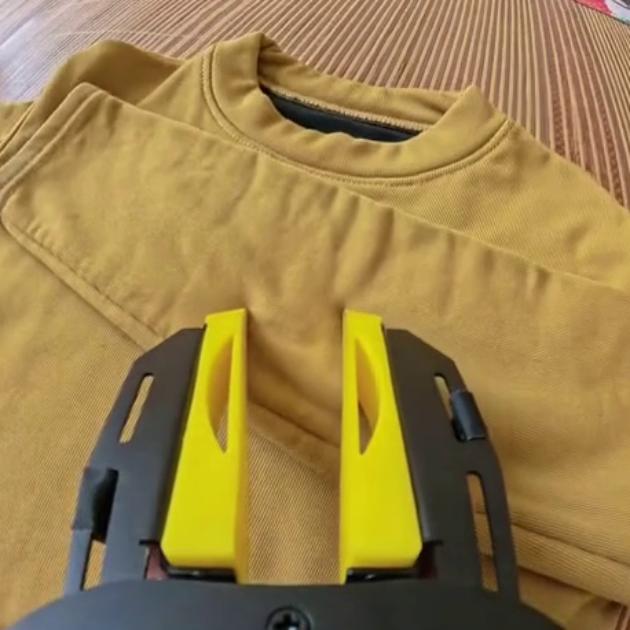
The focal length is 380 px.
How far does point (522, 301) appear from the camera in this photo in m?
0.213

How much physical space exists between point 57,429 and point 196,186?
17.3 centimetres

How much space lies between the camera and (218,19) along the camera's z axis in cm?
36.8

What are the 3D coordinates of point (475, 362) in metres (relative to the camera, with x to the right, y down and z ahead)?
(0.087, 0.025, 0.199)

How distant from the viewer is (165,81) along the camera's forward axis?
28.8 cm

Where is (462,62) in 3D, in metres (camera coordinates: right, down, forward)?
(0.159, -0.265, 0.344)

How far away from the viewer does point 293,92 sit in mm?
294

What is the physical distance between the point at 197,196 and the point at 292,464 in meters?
0.173

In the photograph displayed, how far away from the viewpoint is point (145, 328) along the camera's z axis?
199mm

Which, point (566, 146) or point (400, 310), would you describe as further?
point (566, 146)

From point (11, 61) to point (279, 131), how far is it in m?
0.463

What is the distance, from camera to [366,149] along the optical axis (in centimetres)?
26.8

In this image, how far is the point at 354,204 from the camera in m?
0.239

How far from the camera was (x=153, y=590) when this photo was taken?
0.045 metres

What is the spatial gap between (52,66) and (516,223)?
0.521m

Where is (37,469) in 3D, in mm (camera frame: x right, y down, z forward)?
(-151, 84, 167)

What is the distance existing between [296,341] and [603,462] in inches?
7.22

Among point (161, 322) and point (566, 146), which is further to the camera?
point (566, 146)

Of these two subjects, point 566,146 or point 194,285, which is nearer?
point 194,285

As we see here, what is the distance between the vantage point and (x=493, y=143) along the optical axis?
10.07 inches

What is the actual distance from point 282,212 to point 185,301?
0.081 metres
